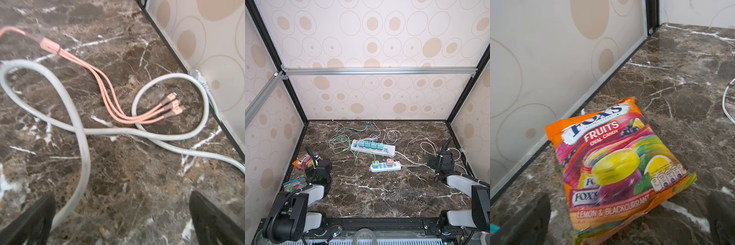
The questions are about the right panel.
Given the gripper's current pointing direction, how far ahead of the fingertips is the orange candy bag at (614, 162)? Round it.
7 centimeters more.
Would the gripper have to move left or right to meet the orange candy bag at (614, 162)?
Left, that's it.
